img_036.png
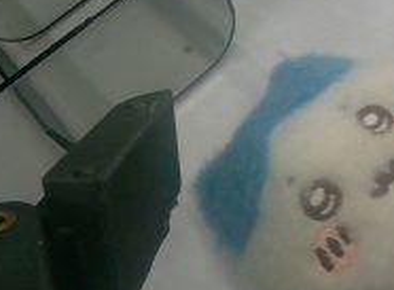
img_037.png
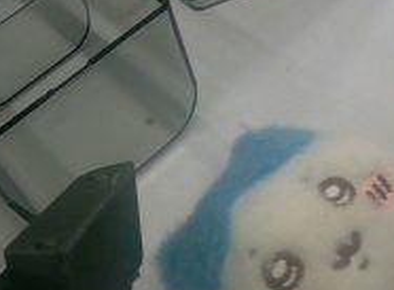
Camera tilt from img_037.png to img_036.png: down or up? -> down
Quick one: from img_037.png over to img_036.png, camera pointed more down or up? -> down
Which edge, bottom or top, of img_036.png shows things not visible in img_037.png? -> bottom
